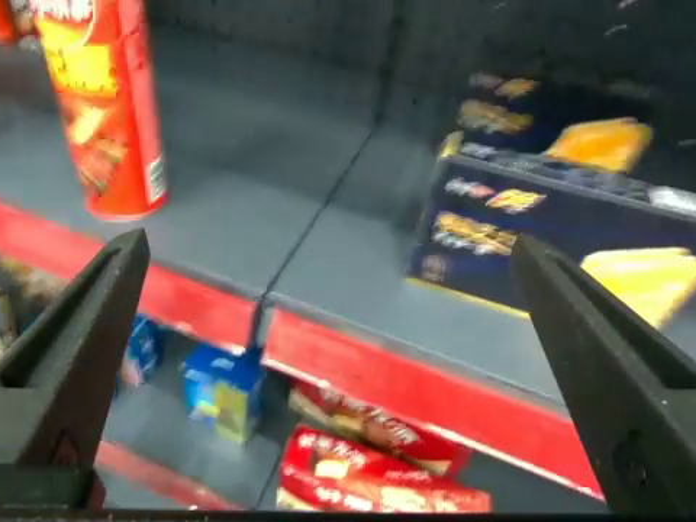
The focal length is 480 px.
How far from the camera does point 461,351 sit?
13.00 inches

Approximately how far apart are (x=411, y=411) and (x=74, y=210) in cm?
30.8

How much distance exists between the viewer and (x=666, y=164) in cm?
51.1

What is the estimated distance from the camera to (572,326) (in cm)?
10.1

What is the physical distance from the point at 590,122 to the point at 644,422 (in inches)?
17.82

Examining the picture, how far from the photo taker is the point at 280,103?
0.554 metres

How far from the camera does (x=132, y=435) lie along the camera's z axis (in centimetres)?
64.5

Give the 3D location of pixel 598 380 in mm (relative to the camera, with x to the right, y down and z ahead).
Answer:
(47, 22, 93)

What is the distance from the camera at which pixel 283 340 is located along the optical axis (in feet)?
1.113

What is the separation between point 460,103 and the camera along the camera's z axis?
48.6cm

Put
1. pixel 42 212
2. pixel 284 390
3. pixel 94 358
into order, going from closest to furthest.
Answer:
pixel 94 358
pixel 42 212
pixel 284 390

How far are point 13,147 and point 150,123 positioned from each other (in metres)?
0.194

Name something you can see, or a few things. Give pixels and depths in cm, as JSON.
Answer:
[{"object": "dark blue box", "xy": [550, 218], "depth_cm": 31.9}]

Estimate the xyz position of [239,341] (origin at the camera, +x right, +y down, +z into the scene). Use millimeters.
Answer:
(-80, 59, 344)

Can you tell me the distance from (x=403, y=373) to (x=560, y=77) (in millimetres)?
314

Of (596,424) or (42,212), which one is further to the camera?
(42,212)

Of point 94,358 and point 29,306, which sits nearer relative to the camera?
point 94,358

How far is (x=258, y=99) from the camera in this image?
1.813 ft
